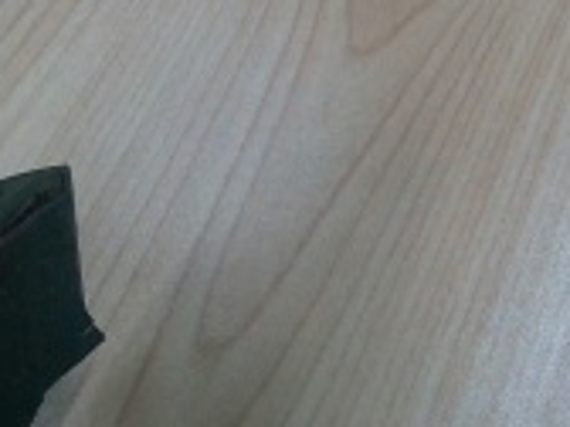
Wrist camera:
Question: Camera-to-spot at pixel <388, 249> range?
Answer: 11.3 cm

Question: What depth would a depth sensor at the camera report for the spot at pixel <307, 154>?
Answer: 12.2 cm

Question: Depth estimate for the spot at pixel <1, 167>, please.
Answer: 12.5 cm

